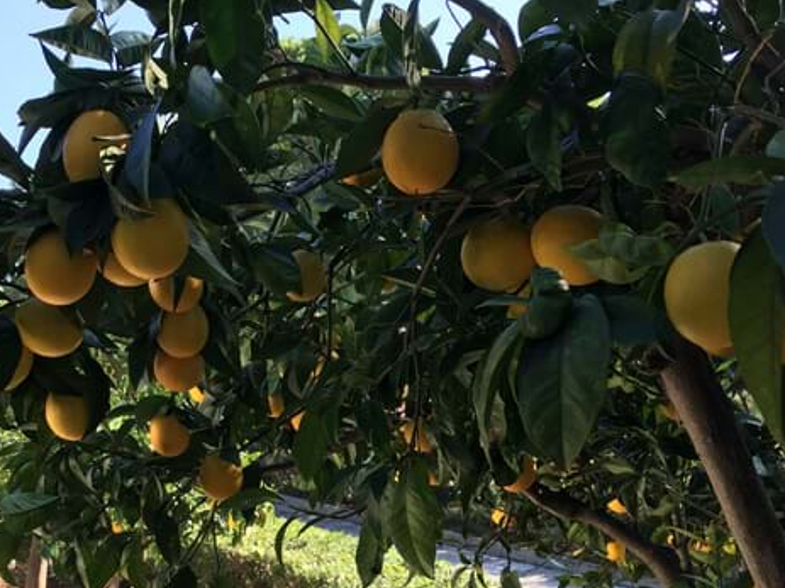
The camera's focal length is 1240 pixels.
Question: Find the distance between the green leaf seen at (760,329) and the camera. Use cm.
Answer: Roughly 73.6cm.

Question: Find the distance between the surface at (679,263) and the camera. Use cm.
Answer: Roughly 84.6cm.

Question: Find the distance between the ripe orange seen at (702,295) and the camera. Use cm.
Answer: Roughly 82.5cm.

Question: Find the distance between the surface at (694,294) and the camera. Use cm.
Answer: Roughly 82.9cm.

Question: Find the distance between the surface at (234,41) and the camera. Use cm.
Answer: Roughly 95.9cm.

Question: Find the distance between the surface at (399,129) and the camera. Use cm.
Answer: Roughly 110.4cm.

